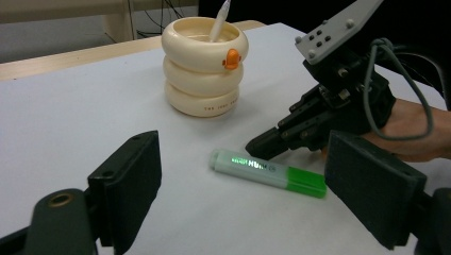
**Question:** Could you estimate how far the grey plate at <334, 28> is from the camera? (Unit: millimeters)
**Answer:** 183 millimeters

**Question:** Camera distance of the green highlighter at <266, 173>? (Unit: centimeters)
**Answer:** 23.4 centimeters

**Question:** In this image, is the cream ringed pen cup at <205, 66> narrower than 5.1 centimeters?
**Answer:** nope

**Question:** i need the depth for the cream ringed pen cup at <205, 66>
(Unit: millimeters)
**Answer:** 246 millimeters

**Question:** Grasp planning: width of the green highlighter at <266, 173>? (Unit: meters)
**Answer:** 0.023 meters

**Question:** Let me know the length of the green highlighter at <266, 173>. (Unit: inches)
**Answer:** 4.8 inches

